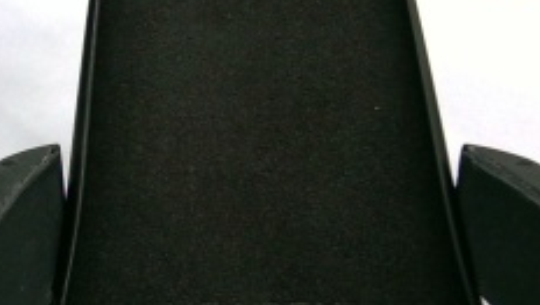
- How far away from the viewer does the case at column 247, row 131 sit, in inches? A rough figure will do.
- 4 inches
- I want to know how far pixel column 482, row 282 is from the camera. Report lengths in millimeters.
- 90 millimeters
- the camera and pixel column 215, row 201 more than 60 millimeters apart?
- yep
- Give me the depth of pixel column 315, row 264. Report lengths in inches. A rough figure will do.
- 4 inches
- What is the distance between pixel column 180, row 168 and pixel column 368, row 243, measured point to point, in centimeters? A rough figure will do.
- 4 centimeters
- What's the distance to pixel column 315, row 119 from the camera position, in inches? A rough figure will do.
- 4 inches
